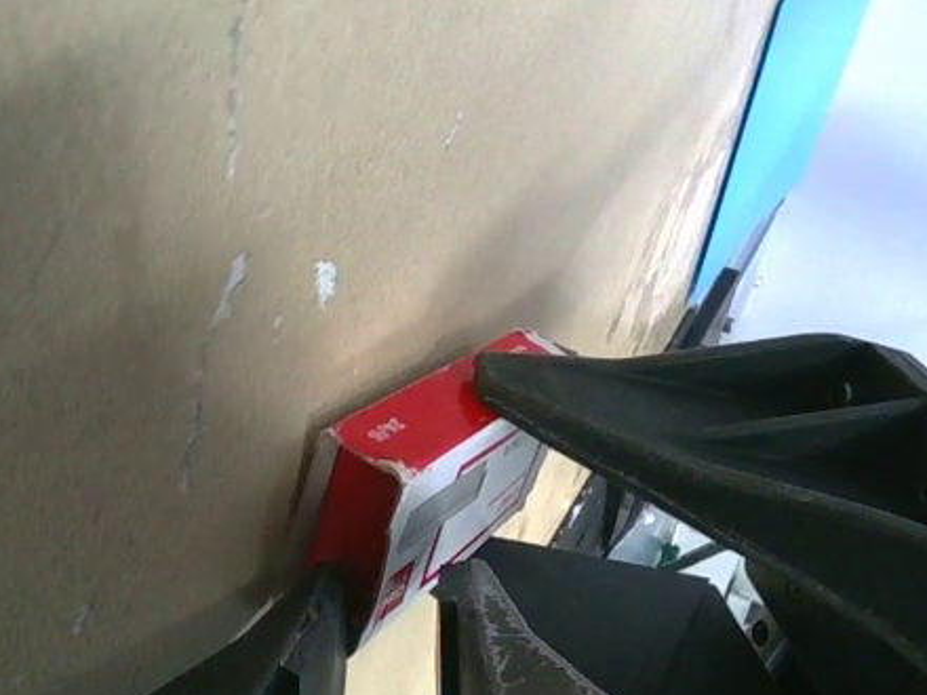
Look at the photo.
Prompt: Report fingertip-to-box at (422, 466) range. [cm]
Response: Approx. 2.1 cm.

